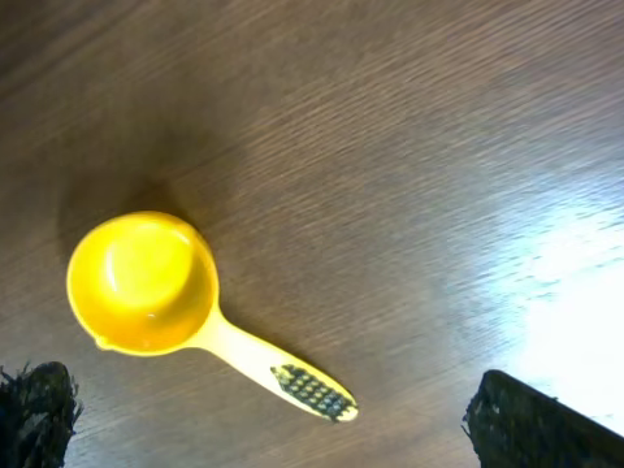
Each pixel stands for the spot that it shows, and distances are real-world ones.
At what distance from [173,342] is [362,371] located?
9.6 cm

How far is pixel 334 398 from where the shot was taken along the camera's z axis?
22.0cm

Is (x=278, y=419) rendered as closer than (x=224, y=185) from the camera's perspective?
No

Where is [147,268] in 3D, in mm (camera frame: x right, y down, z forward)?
(-79, 17, 197)

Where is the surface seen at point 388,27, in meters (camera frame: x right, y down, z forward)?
(0.033, -0.090, 0.186)

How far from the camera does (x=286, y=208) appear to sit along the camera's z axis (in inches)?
7.98

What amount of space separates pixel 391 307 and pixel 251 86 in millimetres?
125

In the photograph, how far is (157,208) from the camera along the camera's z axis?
0.672 feet

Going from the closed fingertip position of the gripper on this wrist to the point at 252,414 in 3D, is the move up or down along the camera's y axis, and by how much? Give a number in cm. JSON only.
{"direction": "down", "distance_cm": 6.3}

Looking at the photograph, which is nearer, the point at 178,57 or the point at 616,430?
the point at 178,57

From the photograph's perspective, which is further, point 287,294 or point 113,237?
point 287,294

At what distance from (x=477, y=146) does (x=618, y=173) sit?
6.2 centimetres

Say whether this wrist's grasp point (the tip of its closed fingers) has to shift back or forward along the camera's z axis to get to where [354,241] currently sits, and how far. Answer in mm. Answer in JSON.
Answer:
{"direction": "forward", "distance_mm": 111}

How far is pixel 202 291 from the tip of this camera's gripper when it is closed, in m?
0.109

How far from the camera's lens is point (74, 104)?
0.643 feet

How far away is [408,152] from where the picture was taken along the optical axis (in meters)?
0.196

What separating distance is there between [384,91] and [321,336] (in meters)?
0.121

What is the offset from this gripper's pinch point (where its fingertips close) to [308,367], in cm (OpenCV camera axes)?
(0.6, 3.4, 12.3)

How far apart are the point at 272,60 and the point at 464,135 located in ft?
0.304

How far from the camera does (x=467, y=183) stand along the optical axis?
0.198m

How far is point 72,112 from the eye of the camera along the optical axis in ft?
0.645

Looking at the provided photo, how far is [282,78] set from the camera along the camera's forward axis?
191mm

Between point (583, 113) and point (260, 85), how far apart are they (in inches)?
5.56

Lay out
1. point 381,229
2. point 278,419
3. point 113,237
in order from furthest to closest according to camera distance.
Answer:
point 278,419
point 381,229
point 113,237

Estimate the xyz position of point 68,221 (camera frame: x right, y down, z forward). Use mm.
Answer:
(-126, -6, 208)

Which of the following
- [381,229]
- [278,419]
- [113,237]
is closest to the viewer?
[113,237]

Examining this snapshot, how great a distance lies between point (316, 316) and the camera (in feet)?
0.700
